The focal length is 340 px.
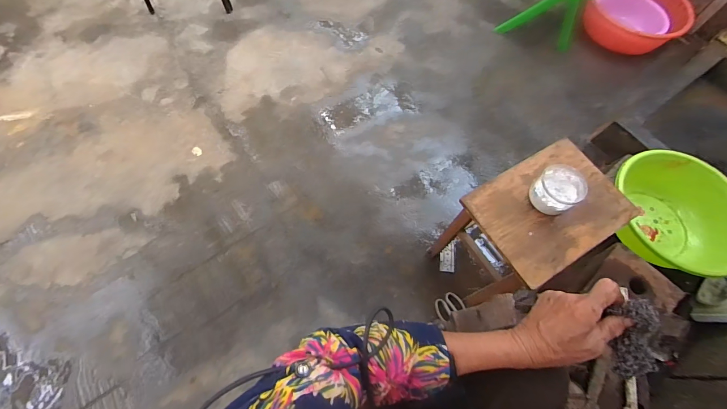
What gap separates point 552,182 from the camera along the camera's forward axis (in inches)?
32.24

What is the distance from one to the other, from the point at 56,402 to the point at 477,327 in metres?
1.20

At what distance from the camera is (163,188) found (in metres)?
1.27

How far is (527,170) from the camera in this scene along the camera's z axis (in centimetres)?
87.1

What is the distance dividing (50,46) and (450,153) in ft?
5.98

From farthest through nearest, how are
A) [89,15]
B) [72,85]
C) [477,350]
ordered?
[89,15], [72,85], [477,350]

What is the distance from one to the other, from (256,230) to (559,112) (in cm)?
131.0

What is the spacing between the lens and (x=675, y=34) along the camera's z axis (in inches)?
64.68

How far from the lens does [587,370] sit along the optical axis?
2.521 feet

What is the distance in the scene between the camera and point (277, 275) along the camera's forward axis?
117.2 cm

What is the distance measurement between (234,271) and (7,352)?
68.6 cm

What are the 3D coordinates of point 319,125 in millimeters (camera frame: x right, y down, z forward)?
(-191, -340, 1479)

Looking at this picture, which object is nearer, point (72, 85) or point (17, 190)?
point (17, 190)

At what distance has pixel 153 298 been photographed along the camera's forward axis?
3.627ft

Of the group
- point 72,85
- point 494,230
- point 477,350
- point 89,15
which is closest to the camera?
point 477,350

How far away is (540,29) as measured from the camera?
1.44 meters

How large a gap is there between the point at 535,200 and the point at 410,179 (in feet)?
1.94

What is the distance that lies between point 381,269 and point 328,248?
0.21m

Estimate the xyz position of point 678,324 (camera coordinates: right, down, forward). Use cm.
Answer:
(94.3, 35.9, 103.1)

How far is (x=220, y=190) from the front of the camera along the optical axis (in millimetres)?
1276

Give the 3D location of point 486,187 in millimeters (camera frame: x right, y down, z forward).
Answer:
(299, -41, 835)

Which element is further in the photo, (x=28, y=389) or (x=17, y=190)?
(x=17, y=190)

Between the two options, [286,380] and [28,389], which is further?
[28,389]
